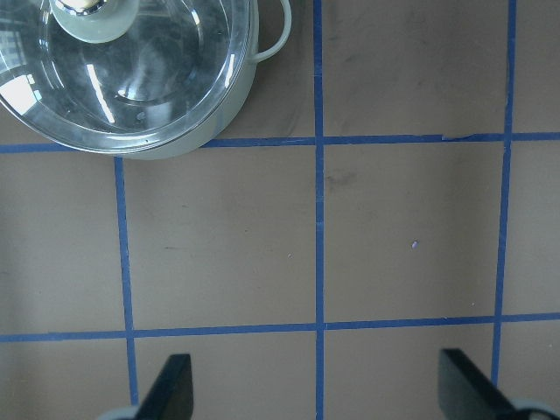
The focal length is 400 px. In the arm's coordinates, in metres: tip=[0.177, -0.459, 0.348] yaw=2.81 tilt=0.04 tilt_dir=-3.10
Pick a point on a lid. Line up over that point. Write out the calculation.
Lid: at (127, 92)
Where the gripper would land: (282, 234)
Offset right in the picture ~ -0.145 m
Offset up in the picture ~ 0.154 m
Picture right, in the arm's axes = (cos(yaw), sin(yaw)) = (cos(2.81), sin(2.81)) = (-0.946, 0.326)
Picture up, in the arm's axes = (-sin(yaw), cos(yaw)) = (-0.326, -0.946)
Move = offset right * picture right + offset up * picture up = -0.145 * (-0.946, 0.326) + 0.154 * (-0.326, -0.946) = (0.087, -0.193) m
Goal = tip + move = (0.177, -0.459) + (0.087, -0.193) = (0.264, -0.652) m
Length of the move = sqrt(0.087**2 + (-0.193)**2) = 0.212 m
Lined up before the move (within 0.02 m)? 0.212 >= 0.02, so no
